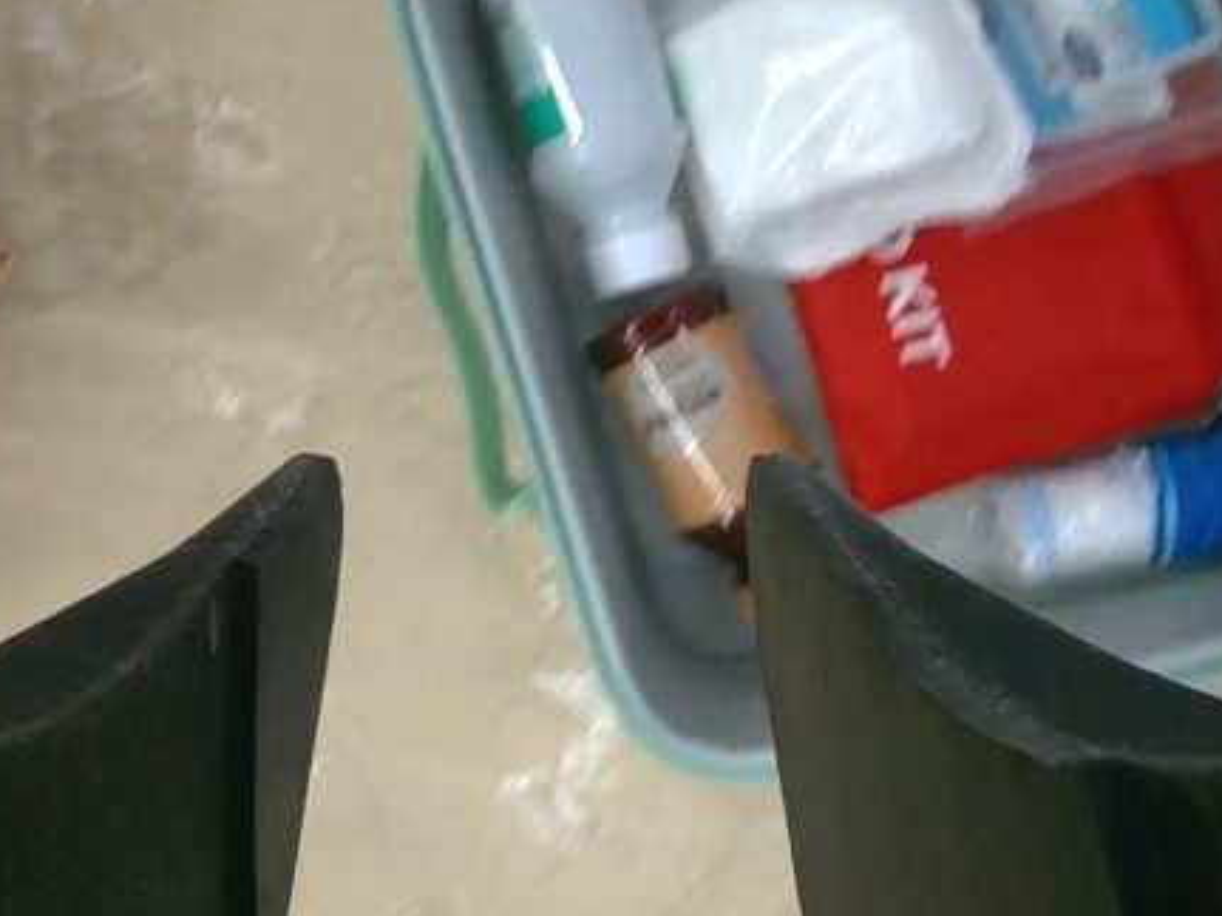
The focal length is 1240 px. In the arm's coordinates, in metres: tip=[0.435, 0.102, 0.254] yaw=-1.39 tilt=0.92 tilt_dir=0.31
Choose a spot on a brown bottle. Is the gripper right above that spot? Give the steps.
Brown bottle: pixel (693, 401)
Going straight down, the gripper lands at: (666, 412)
Offset right in the picture ≈ 0.008 m
Offset up in the picture ≈ 0.004 m
Picture right, in the arm's axes = (cos(yaw), sin(yaw)) = (cos(-1.39), sin(-1.39)) = (0.180, -0.984)
Picture up, in the arm's axes = (-sin(yaw), cos(yaw)) = (0.984, 0.180)
Move = offset right · picture right + offset up · picture up = 0.008 · (0.180, -0.984) + 0.004 · (0.984, 0.180) = (0.005, -0.007) m
New position = tip + move = (0.435, 0.102) + (0.005, -0.007) = (0.440, 0.095) m
Length of the move = √(0.005² + (-0.007)²) = 0.009 m
Lined up (within 0.02 m)? 0.009 < 0.02, so yes
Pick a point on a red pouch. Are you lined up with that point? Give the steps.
Red pouch: pixel (1064, 330)
Going straight down, the gripper lands at: (666, 412)
Offset right in the picture ≈ 0.109 m
Offset up in the picture ≈ 0.023 m
Picture right, in the arm's axes = (cos(yaw), sin(yaw)) = (cos(-1.39), sin(-1.39)) = (0.180, -0.984)
Picture up, in the arm's axes = (-sin(yaw), cos(yaw)) = (0.984, 0.180)
Move = offset right · picture right + offset up · picture up = 0.109 · (0.180, -0.984) + 0.023 · (0.984, 0.180) = (0.042, -0.103) m
New position = tip + move = (0.435, 0.102) + (0.042, -0.103) = (0.477, -0.001) m
Length of the move = √(0.042² + (-0.103)²) = 0.111 m
Lined up (within 0.02 m)? 0.111 ≥ 0.02, so no
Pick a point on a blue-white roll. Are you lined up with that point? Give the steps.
Blue-white roll: pixel (1175, 503)
Going straight down, the gripper lands at: (666, 412)
Offset right in the picture ≈ 0.136 m
Offset up in the picture ≈ -0.024 m
Picture right, in the arm's axes = (cos(yaw), sin(yaw)) = (cos(-1.39), sin(-1.39)) = (0.180, -0.984)
Picture up, in the arm's axes = (-sin(yaw), cos(yaw)) = (0.984, 0.180)
Move = offset right · picture right + offset up · picture up = 0.136 · (0.180, -0.984) + (-0.024) · (0.984, 0.180) = (0.001, -0.138) m
New position = tip + move = (0.435, 0.102) + (0.001, -0.138) = (0.436, -0.036) m
Length of the move = √(0.001² + (-0.138)²) = 0.138 m
Lined up (within 0.02 m)? 0.138 ≥ 0.02, so no
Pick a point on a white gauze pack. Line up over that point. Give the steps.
White gauze pack: pixel (837, 49)
Going straight down, the gripper lands at: (666, 412)
Offset right in the picture ≈ 0.046 m
Offset up in the picture ≈ 0.096 m
Picture right, in the arm's axes = (cos(yaw), sin(yaw)) = (cos(-1.39), sin(-1.39)) = (0.180, -0.984)
Picture up, in the arm's axes = (-sin(yaw), cos(yaw)) = (0.984, 0.180)
Move = offset right · picture right + offset up · picture up = 0.046 · (0.180, -0.984) + 0.096 · (0.984, 0.180) = (0.103, -0.028) m
New position = tip + move = (0.435, 0.102) + (0.103, -0.028) = (0.538, 0.074) m
Length of the move = √(0.103² + (-0.028)²) = 0.107 m
Already lined up (within 0.02 m)? 0.107 ≥ 0.02, so no
